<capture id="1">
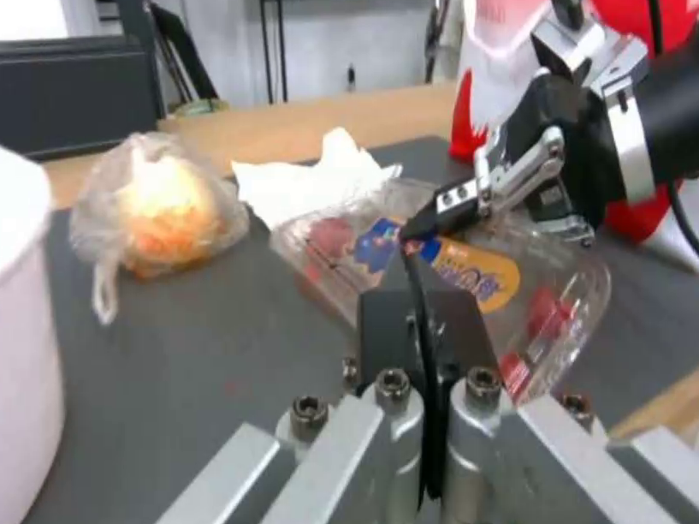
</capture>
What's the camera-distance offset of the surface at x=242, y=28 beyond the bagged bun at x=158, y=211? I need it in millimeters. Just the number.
2554
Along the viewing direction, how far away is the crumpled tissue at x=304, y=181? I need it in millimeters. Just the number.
413
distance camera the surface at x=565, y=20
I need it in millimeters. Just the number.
220
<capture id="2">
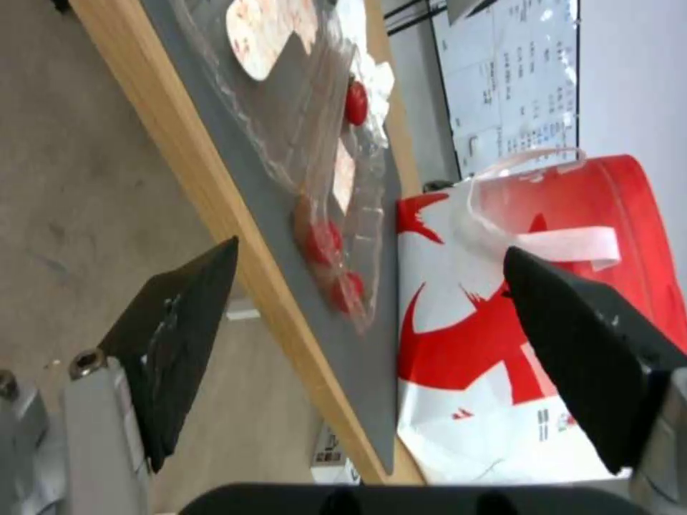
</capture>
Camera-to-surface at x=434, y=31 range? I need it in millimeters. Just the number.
2712
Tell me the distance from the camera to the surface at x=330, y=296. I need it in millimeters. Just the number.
263
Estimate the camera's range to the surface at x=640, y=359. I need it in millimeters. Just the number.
74
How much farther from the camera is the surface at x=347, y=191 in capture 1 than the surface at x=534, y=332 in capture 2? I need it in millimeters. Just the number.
292
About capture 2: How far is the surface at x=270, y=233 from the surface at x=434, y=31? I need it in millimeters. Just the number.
2934
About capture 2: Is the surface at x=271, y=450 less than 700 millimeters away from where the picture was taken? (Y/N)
N
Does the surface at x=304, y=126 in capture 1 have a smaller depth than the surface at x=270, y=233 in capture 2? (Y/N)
N
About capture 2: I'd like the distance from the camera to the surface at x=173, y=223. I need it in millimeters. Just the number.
1079
